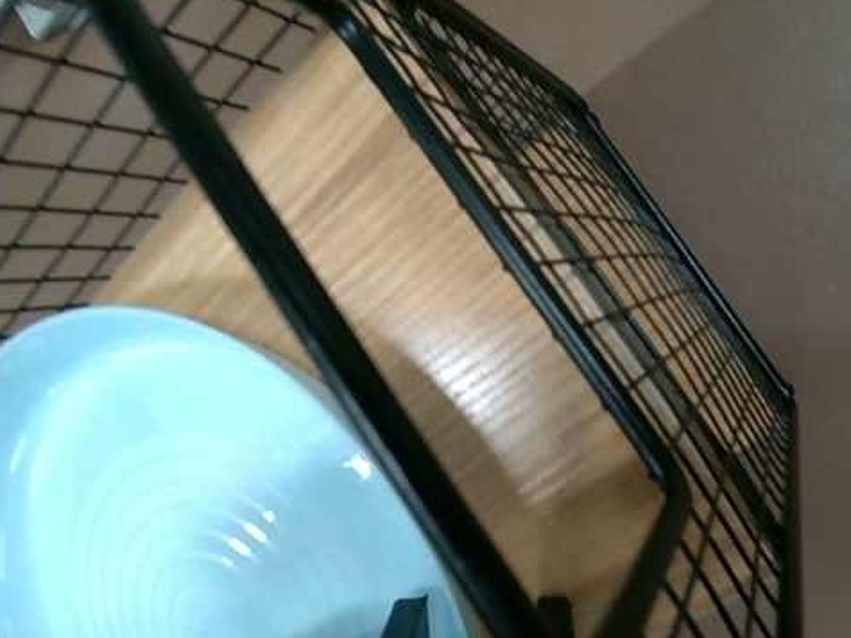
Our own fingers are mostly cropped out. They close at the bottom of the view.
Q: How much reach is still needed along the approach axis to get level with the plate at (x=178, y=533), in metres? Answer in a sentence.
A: The approach depth from the fingertips to the plate at (x=178, y=533) is about 0.027 metres.
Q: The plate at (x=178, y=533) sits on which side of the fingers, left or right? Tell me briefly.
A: Measured against the claw, the plate at (x=178, y=533) lies left.
